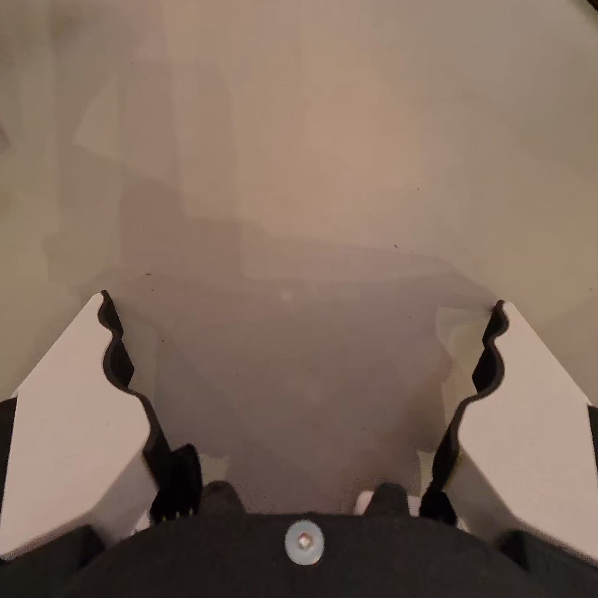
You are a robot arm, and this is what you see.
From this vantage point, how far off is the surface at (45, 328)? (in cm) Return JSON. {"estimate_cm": 13.8}
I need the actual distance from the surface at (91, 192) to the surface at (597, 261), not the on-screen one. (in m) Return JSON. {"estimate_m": 0.222}
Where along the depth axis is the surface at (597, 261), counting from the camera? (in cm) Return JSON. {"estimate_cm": 14.2}
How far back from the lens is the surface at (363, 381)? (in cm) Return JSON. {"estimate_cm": 13.4}
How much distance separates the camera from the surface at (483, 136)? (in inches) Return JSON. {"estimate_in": 6.0}
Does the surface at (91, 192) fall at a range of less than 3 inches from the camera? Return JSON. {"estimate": false}
